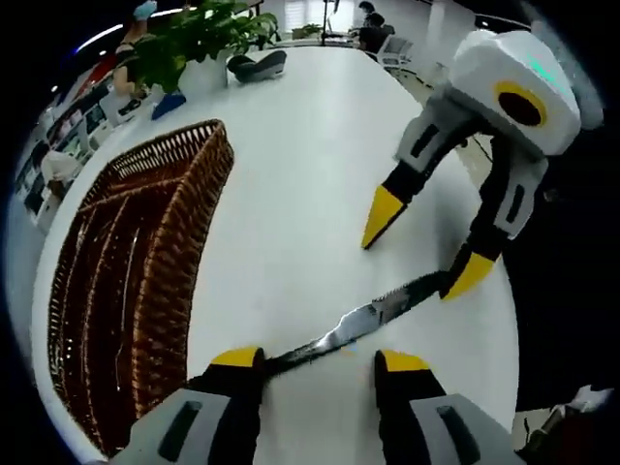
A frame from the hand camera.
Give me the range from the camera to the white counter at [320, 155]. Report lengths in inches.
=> The depth is 8.2 inches.
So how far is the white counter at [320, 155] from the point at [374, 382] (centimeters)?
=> Around 21.6 centimeters, point to point.
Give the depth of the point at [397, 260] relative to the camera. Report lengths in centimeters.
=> The point at [397, 260] sits about 15.1 centimeters away.
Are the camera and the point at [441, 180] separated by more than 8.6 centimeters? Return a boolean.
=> True
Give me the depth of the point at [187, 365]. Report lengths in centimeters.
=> It's 10.8 centimeters away.
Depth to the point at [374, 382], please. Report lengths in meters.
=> That's 0.109 meters.
